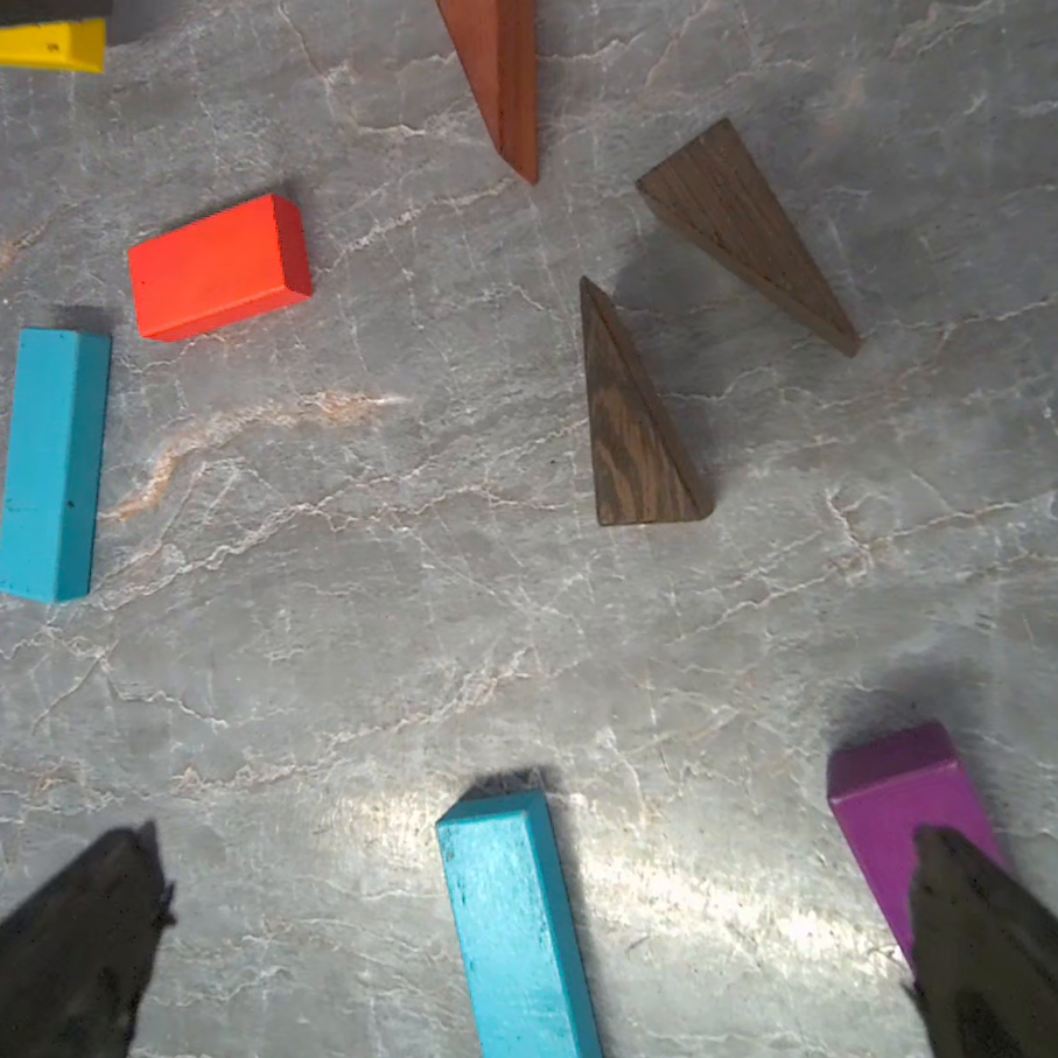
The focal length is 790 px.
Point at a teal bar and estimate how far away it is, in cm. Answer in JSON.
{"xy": [527, 995], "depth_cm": 21.2}
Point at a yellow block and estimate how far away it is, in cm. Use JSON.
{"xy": [68, 42], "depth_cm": 24.4}
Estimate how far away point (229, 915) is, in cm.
26.2
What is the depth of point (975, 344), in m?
0.196
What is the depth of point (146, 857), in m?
0.094
